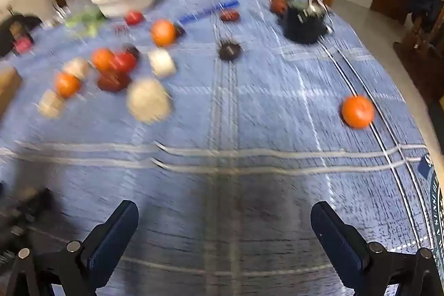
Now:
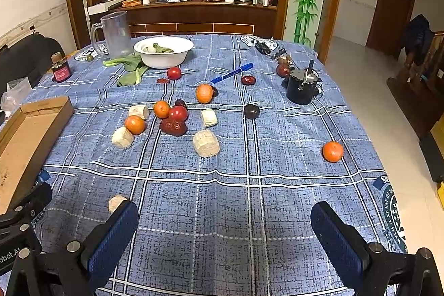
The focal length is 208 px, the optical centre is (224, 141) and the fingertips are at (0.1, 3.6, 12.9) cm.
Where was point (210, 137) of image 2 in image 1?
[151, 88]
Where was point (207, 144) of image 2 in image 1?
[147, 100]
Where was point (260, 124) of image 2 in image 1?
[241, 68]
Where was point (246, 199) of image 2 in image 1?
[207, 196]
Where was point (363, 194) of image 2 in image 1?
[406, 187]
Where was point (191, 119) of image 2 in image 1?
[140, 68]
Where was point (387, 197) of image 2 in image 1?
[434, 190]
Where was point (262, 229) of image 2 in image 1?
[232, 255]
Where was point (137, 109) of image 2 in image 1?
[72, 63]
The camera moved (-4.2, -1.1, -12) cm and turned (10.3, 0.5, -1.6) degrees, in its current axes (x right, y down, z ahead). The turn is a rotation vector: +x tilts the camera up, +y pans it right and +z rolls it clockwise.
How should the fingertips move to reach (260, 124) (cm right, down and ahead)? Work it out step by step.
Same point in image 1: (241, 68)
Lens distortion: small
With the camera's turn undone = (241, 68) rotated by (-10.3, -0.5, 1.6) degrees = (240, 108)
Shift in x = 240 − 260 = -20 px
Pixels from centre = 240 − 224 = 16 px
Depth = (focal length × move right − pixels from centre × move ahead) / shift = (208 × (-4.2) − 16 × (-12)) / (-20) = (-873.6 − (-192)) / (-20) = -681.6 / (-20) = 34.1 cm
Right of the camera = (x − centre x) × depth / focal length = (260 − 224) × 34.1 / 208 = 5.9 cm
Down from the camera = (y − centre y) × depth / focal length = (124 − 141) × 34.1 / 208 = -2.8 cm
Offset = (right, down, depth) − fingertips = (5.9, -2.8, 34.1) − (0.1, 3.6, 12.9) = (5.8, -6.4, 21.2) cm
Between the fingers? no
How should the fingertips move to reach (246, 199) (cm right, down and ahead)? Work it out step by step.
Same point in image 1: (207, 196)
Lens distortion: small
With the camera's turn undone = (207, 196) rotated by (-10.3, -0.5, 1.6) degrees = (202, 238)
Shift in x = 202 − 246 = -44 px
Pixels from centre = 202 − 224 = -22 px
Depth = (focal length × move right − pixels from centre × move ahead) / shift = (208 × (-4.2) − (-22) × (-12)) / (-44) = (-873.6 − 264) / (-44) = -1137.6 / (-44) = 25.9 cm
Right of the camera ≈ 2.8 cm
Down from the camera ≈ 7.5 cm
Offset = (right, down, depth) − fingertips = (2.8, 7.5, 25.9) − (0.1, 3.6, 12.9) = (2.7, 3.9, 13.0) cm
Between the fingers? no
